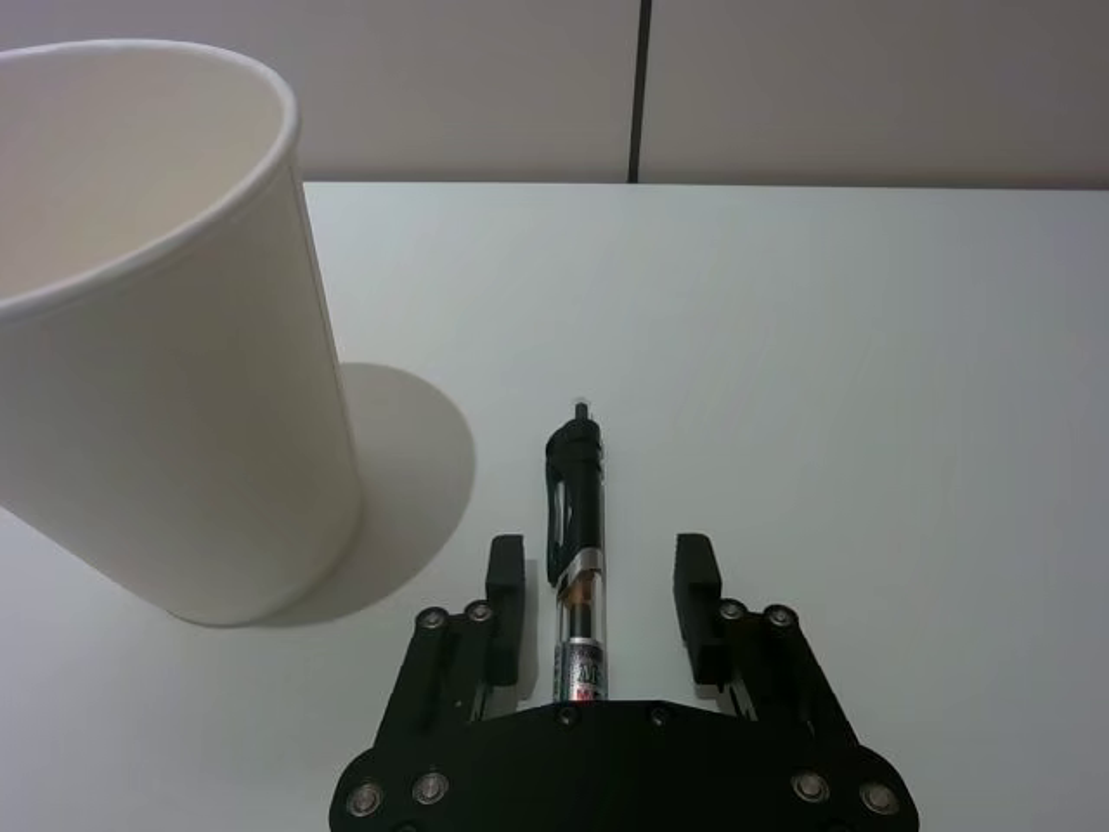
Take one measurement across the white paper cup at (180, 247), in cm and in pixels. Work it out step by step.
Actual span ≈ 12.7 cm
Edges: (180, 44), (180, 616)
Apparent span = 616 - 44 = 572 px
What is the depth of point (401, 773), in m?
0.106
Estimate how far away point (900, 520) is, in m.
0.193
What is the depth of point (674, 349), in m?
0.238
